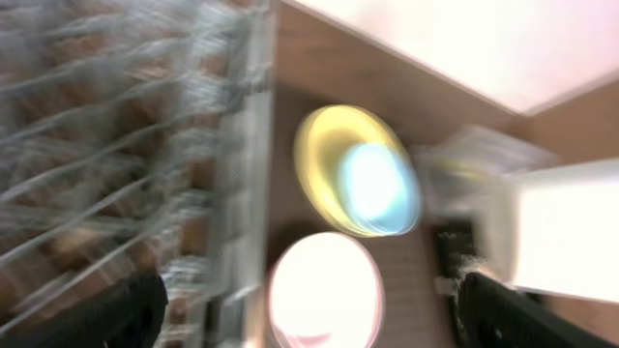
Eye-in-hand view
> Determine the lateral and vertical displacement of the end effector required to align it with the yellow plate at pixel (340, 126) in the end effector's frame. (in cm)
Move 4.1 cm right and 6.3 cm down.
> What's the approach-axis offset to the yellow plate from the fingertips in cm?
Looks like 36.3 cm.
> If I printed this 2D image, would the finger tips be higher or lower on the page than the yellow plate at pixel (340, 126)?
The finger tips are lower in the 2D image.
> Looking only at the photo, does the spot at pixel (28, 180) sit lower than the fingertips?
No.
